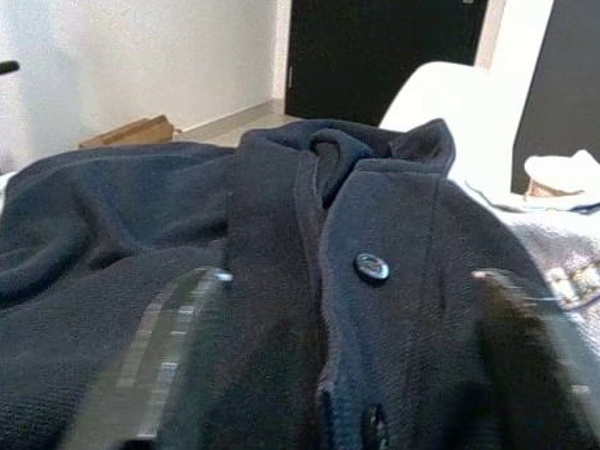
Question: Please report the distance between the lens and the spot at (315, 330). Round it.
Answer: Estimated at 11 centimeters.

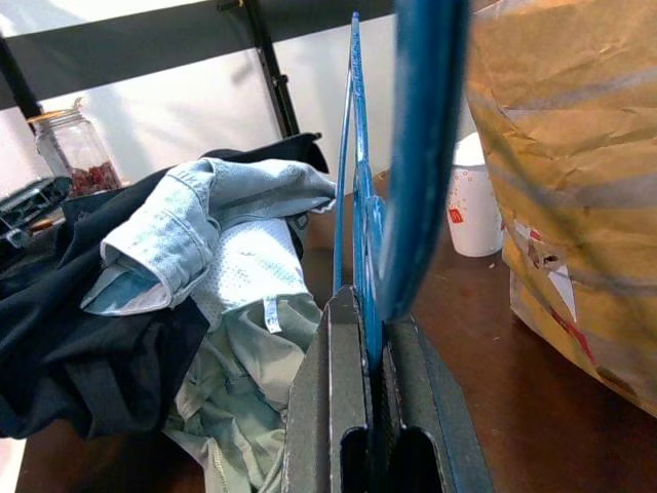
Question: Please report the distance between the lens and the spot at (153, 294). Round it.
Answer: Estimated at 30 centimeters.

